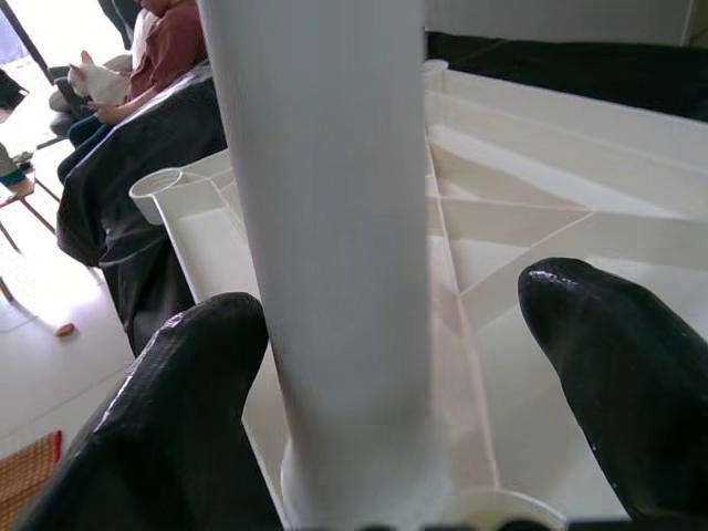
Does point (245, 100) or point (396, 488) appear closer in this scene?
point (245, 100)

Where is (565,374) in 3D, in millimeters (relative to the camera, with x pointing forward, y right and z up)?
(86, 40, -22)

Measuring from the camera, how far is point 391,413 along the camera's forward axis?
8.9 cm

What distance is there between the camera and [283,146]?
0.069 metres

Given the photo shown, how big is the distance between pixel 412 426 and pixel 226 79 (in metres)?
0.074

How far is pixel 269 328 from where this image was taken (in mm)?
89

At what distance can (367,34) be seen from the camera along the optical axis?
6.5 cm

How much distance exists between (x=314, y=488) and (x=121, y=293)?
33.9 cm

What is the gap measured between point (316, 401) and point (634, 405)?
54 mm

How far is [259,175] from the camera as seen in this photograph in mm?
72

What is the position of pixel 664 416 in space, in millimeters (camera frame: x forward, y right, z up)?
(61, 42, -22)

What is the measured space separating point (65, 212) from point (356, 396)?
51.3 cm

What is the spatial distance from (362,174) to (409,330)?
3.2 cm

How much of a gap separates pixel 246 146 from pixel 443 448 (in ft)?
0.256

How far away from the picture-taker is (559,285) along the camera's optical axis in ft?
0.287

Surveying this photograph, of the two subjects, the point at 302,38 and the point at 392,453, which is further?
the point at 392,453

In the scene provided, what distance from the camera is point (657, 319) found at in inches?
2.69

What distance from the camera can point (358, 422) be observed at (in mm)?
88

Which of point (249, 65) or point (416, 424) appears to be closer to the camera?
point (249, 65)

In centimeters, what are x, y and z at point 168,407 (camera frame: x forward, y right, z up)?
(6.2, -2.6, -2.1)

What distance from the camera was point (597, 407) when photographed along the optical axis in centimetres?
7.6
